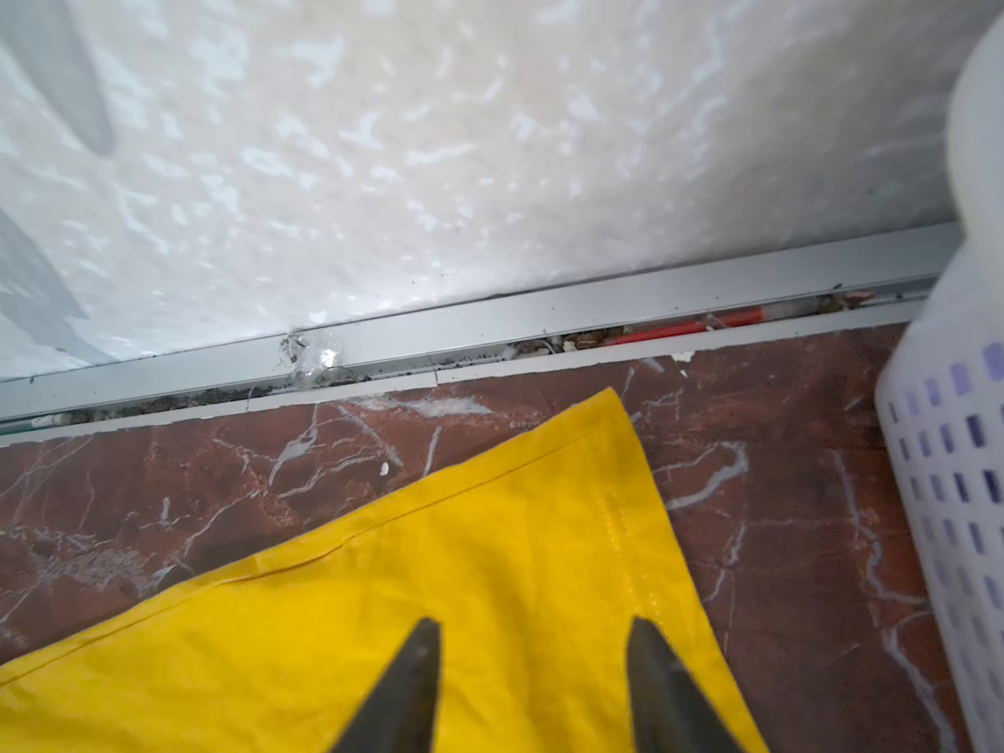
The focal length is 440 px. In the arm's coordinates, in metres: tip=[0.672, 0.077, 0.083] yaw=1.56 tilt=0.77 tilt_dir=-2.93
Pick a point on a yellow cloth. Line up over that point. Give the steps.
Yellow cloth: at (525, 546)
Going straight down, the gripper lands at: (560, 593)
Offset right in the picture ≈ -0.013 m
Offset up in the picture ≈ 0.015 m
Picture right, in the arm's axes = (cos(yaw), sin(yaw)) = (cos(1.56), sin(1.56)) = (0.011, 1.000)
Picture up, in the arm's axes = (-sin(yaw), cos(yaw)) = (-1.000, 0.011)
Move = offset right * picture right + offset up * picture up = -0.013 * (0.011, 1.000) + 0.015 * (-1.000, 0.011) = (-0.015, -0.013) m
Target = tip + move = (0.672, 0.077) + (-0.015, -0.013) = (0.657, 0.064) m
Length of the move = sqrt((-0.015)^2 + (-0.013)^2) = 0.01985 m
Lined up before moving (within 0.02 m)? 0.01985 < 0.02, so yes
